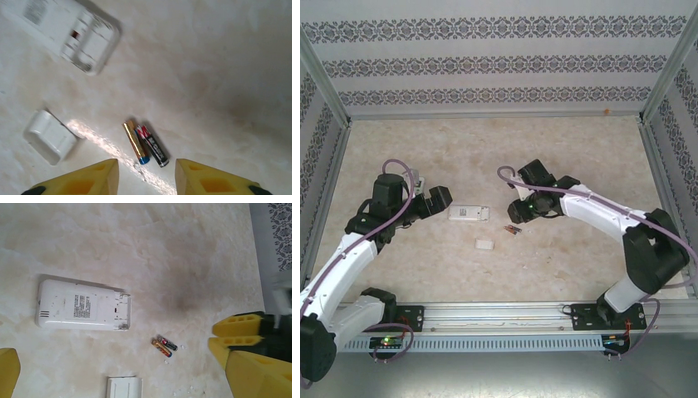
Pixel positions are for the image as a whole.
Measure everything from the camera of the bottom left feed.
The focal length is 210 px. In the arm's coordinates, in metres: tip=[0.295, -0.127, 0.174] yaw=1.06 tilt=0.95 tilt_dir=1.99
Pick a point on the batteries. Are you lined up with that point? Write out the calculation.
Batteries: pixel (162, 348)
Going straight down, the gripper lands at: (23, 347)
Error right in the picture ~ 0.205 m
Error up in the picture ~ -0.004 m
Picture right, in the arm's axes = (cos(yaw), sin(yaw)) = (cos(1.06), sin(1.06)) = (0.489, 0.872)
Picture up, in the arm's axes = (-sin(yaw), cos(yaw)) = (-0.872, 0.489)
Move = error right * picture right + error up * picture up = 0.205 * (0.489, 0.872) + (-0.004) * (-0.872, 0.489) = (0.104, 0.177) m
Goal = tip + move = (0.295, -0.127) + (0.104, 0.177) = (0.399, 0.050) m
Distance to move = sqrt(0.104**2 + 0.177**2) = 0.205 m
Lined up (within 0.02 m)? 0.205 >= 0.02, so no
